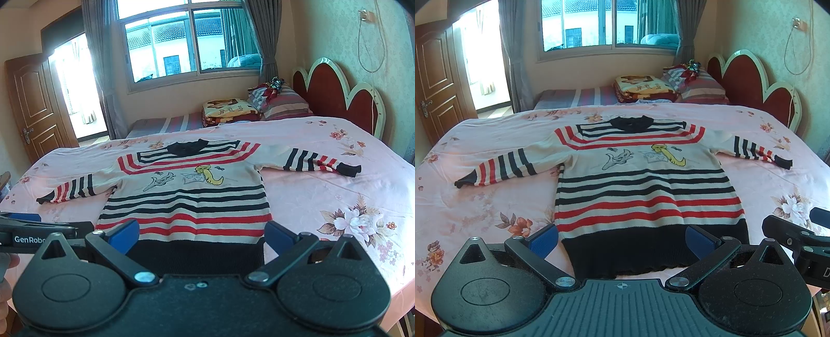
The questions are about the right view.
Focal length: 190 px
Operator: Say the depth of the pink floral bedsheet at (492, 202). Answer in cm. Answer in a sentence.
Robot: The camera is separated from the pink floral bedsheet at (492, 202) by 39.3 centimeters.
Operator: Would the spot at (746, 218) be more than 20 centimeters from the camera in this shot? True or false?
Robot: True.
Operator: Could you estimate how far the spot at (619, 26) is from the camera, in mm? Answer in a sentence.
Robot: Along the camera's viewing axis, the spot at (619, 26) is 1762 millimeters out.
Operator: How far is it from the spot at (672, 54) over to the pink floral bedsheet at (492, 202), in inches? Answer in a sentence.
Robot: The direct distance between the spot at (672, 54) and the pink floral bedsheet at (492, 202) works out to 90.6 inches.
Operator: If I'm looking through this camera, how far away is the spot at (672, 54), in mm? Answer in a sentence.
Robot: Measured from the camera, the spot at (672, 54) is 1870 millimeters away.
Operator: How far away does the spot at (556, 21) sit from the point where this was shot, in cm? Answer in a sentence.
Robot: The spot at (556, 21) sits 155.5 centimeters from the camera.
